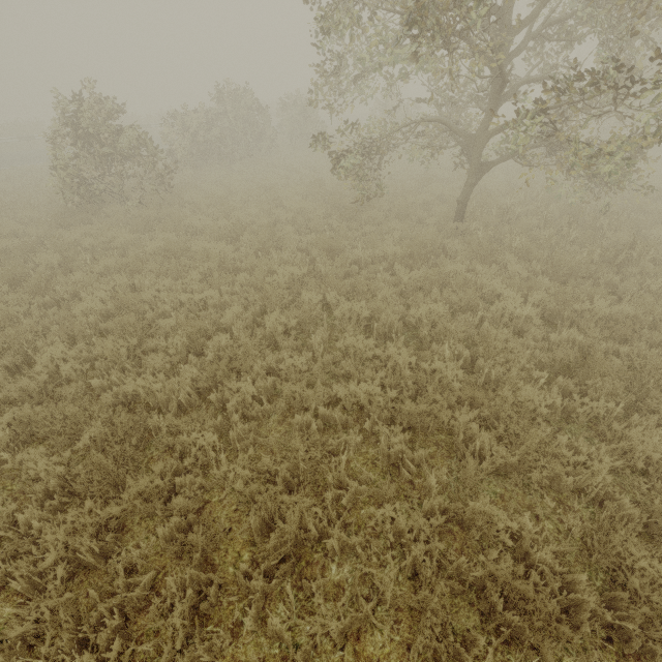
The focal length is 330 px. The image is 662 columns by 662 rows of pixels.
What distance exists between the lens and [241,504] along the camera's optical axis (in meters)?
3.57

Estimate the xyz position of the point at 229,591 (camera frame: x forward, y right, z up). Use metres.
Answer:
(3.12, -0.96, -2.45)

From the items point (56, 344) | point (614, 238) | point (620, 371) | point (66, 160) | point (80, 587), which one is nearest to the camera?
point (80, 587)

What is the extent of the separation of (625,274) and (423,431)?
6.60m

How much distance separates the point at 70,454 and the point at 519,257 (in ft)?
29.7

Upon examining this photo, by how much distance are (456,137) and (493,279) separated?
4.59m

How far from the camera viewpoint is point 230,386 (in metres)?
4.66

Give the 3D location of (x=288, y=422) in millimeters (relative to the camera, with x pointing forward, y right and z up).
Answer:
(4625, -600, -1279)

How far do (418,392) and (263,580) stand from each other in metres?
2.98

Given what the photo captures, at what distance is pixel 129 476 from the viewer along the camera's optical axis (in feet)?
11.9

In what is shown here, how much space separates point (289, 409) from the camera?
189 inches

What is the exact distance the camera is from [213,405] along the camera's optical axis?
4812 mm

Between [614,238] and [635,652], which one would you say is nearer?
[635,652]

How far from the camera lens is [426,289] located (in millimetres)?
6996

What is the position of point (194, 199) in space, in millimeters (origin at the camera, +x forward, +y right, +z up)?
(11820, -4857, 4710)

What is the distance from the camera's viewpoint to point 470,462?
360 centimetres

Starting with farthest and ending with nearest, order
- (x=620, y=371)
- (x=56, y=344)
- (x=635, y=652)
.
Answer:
(x=56, y=344), (x=620, y=371), (x=635, y=652)

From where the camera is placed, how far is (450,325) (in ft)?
17.3

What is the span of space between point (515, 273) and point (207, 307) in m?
6.60

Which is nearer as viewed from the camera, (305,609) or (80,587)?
(305,609)

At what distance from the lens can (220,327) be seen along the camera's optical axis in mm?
6238

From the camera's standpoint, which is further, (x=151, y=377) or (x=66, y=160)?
(x=66, y=160)
